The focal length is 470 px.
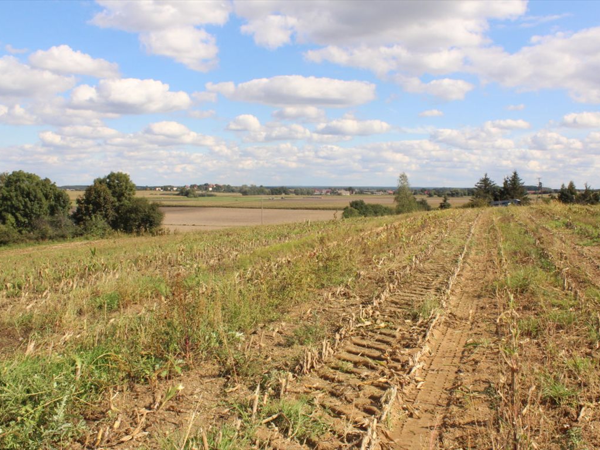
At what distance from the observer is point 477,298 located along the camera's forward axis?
28.0 feet

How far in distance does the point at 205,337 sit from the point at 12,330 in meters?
3.53

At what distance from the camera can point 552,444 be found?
376 cm

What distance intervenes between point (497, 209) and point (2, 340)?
43.0 m

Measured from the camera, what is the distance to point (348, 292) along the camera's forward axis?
9131 millimetres

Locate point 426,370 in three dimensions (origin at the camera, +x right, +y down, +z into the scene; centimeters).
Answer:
(143, 165, 531)

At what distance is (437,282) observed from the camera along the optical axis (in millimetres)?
9743

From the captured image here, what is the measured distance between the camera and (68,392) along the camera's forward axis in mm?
4361

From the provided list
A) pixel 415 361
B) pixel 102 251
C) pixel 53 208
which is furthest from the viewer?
pixel 53 208

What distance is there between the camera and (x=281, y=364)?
218 inches

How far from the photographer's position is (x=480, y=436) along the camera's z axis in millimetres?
3823

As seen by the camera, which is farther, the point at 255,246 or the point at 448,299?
the point at 255,246

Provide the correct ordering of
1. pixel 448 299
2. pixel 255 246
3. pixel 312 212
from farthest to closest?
pixel 312 212
pixel 255 246
pixel 448 299

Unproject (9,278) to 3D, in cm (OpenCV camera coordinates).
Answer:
(-785, 144, 1305)

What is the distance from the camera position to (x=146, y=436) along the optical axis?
4.03 meters

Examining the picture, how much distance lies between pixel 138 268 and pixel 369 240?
24.5 feet

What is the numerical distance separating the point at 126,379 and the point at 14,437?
125 centimetres

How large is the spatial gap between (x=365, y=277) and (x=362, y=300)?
7.01 feet

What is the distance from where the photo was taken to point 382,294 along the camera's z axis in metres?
8.53

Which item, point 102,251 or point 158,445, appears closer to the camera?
point 158,445

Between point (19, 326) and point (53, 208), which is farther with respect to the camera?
point (53, 208)

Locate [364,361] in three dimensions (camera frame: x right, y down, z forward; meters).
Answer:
(0.76, 1.60, 5.50)

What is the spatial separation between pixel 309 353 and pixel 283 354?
0.63 metres
